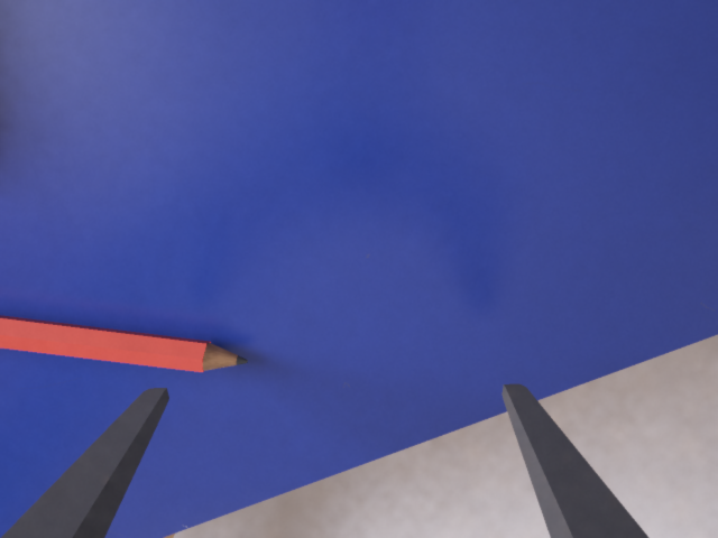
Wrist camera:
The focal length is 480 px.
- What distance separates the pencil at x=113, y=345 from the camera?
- Roughly 150 mm.
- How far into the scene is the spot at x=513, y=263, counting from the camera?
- Around 142 mm.
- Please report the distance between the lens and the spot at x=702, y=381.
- 468 mm or so.
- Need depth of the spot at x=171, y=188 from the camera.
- 134 mm from the camera.
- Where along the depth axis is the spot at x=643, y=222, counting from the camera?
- Its depth is about 135 mm.
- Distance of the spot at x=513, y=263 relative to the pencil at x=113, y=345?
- About 126 mm.
